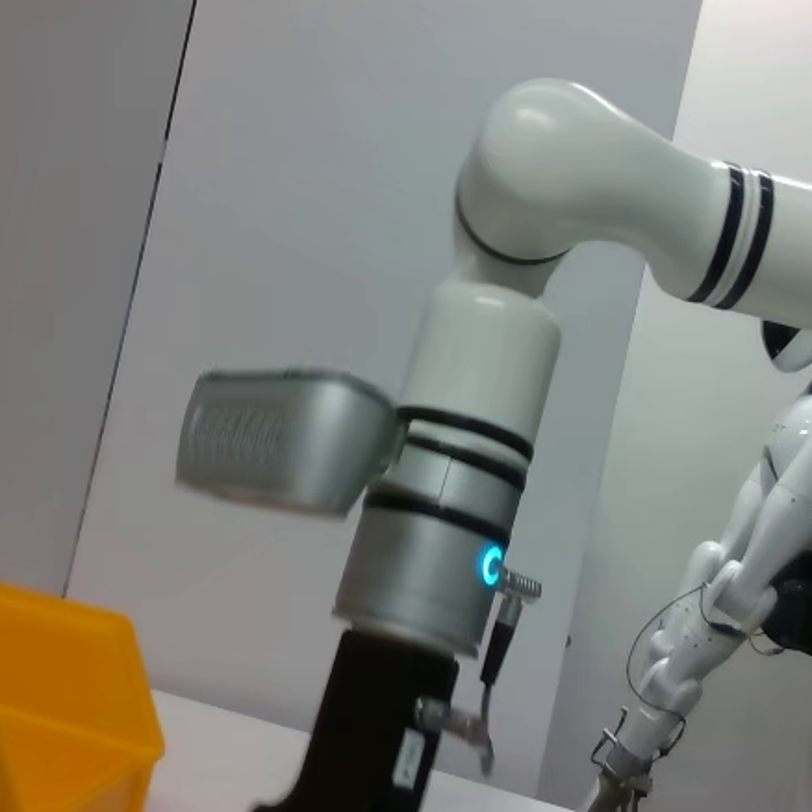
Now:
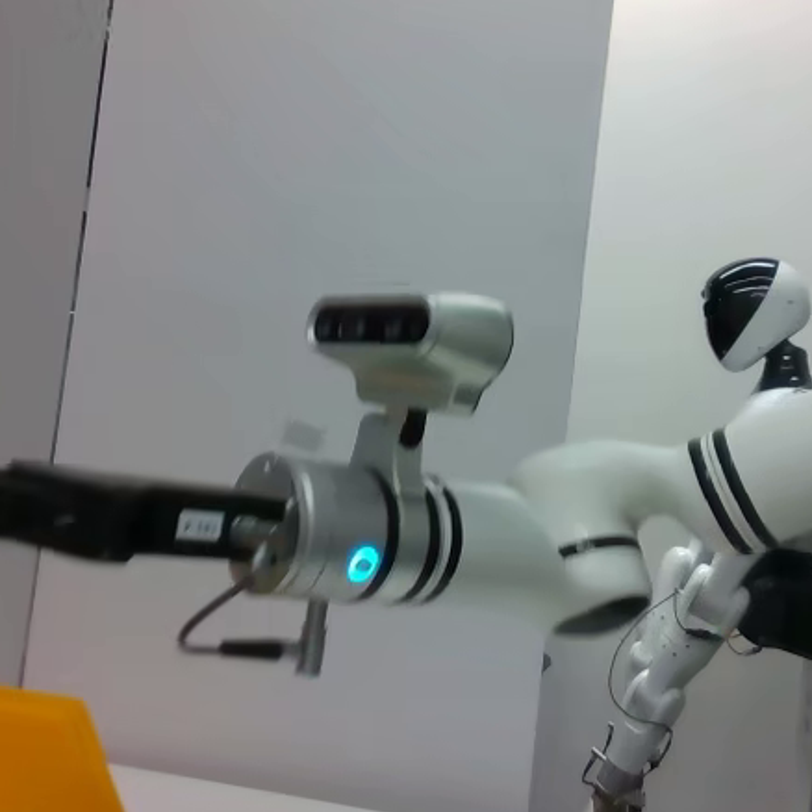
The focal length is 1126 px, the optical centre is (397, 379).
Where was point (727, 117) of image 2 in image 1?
[806, 115]
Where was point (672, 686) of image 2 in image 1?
[689, 677]
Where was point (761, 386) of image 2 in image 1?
[811, 389]
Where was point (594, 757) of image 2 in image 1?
[604, 738]
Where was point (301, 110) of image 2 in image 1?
[383, 72]
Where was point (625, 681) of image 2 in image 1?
[643, 667]
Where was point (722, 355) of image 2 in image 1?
[775, 354]
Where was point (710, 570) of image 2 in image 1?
[740, 566]
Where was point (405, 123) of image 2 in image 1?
[484, 93]
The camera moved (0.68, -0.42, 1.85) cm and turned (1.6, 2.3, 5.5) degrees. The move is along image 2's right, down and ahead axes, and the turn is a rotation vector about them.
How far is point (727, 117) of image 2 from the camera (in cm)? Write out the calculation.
Same point in image 1: (806, 115)
Lens distortion: small
Without the rotation = (806, 115) rotated by (-1.6, -2.3, -5.5) degrees = (728, 116)
Parallax in x = 728 - 727 = 1 px, too small to triangulate
Depth ≈ 248.6 cm
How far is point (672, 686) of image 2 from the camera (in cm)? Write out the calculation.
Same point in image 1: (689, 677)
Lens distortion: small
Without the rotation = (689, 677) rotated by (-1.6, -2.3, -5.5) degrees = (672, 680)
Parallax in y = 680 - 686 = -6 px, too small to triangulate
Depth ≈ 192.4 cm
